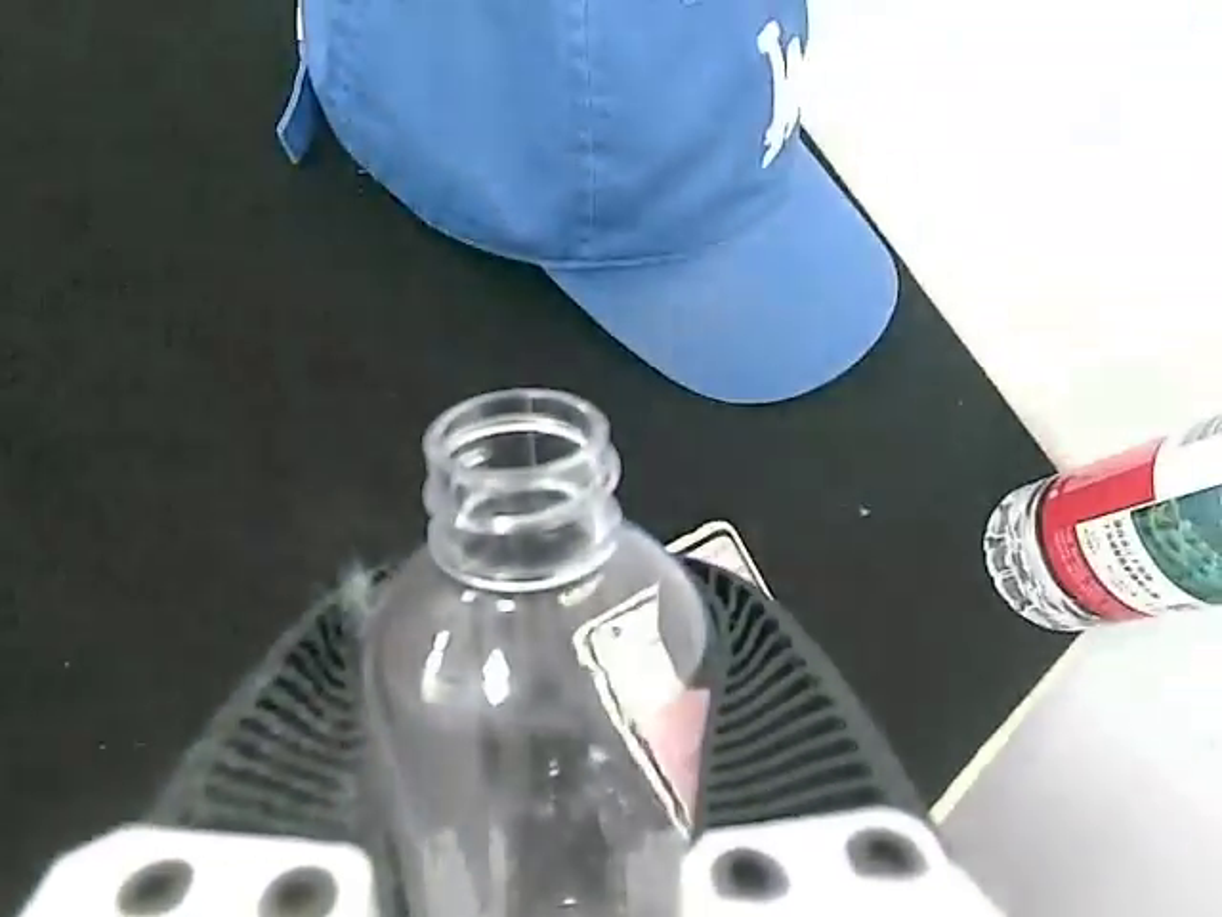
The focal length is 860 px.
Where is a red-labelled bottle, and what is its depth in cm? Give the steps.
Location: (1108, 526)
Endpoints: (1097, 463), (1127, 619)
Apparent size = sqrt((1127 - 1097)^2 + (619 - 463)^2) = 159 px
Actual size: about 5.5 cm
Distance from the camera = focal length * actual size / apparent size = 860 * 5.5 / 159 = 29.7 cm
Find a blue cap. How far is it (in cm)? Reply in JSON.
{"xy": [575, 151], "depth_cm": 27.4}
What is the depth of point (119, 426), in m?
0.264
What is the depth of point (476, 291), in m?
0.314
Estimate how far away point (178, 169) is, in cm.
29.2
